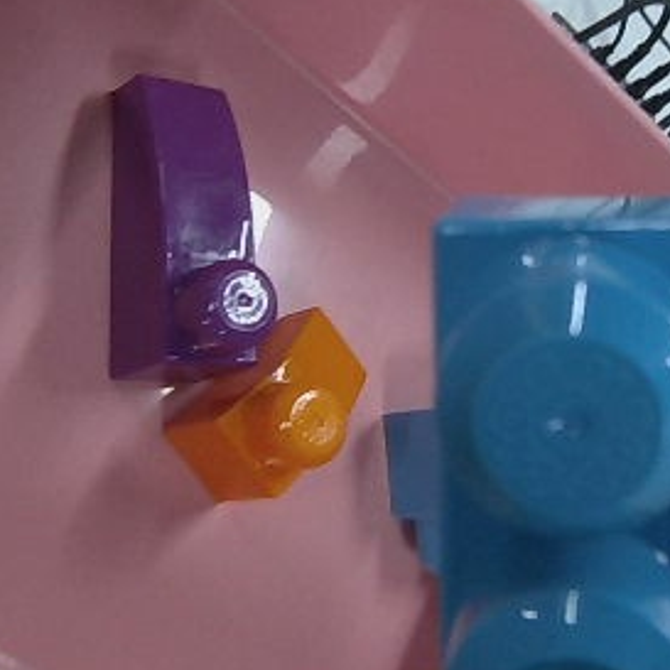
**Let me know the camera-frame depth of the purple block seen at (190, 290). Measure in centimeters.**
32.7 cm

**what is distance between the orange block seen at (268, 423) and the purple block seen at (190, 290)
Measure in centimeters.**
4.4 cm

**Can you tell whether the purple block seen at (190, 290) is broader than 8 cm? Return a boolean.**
False

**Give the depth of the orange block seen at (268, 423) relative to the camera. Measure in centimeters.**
33.2 cm

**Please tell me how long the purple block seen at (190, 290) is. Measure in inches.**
3.7 in

